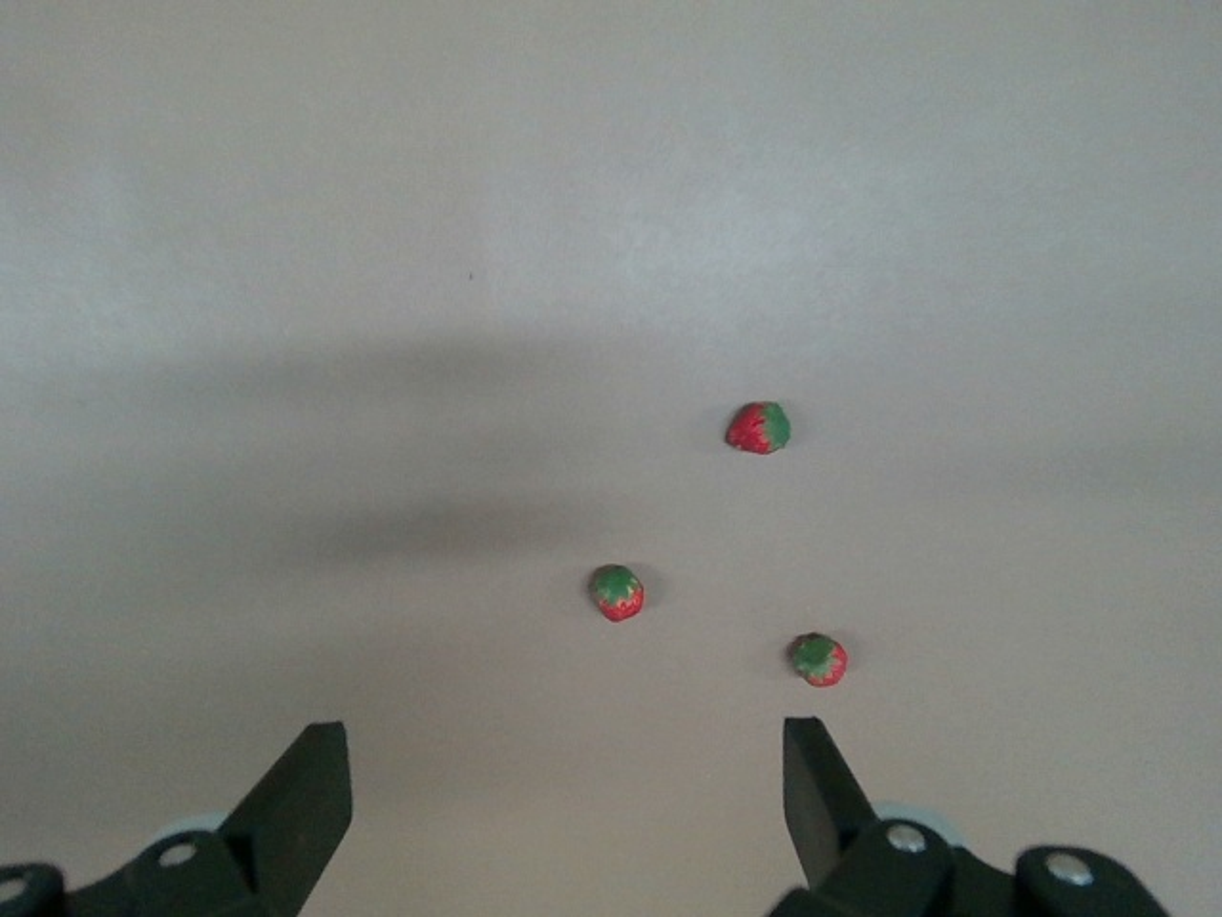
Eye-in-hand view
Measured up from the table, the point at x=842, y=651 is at 0.7 inches.
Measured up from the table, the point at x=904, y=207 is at 0.0 inches.
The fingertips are 11.8 inches off the table.
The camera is 17.5 inches above the table.
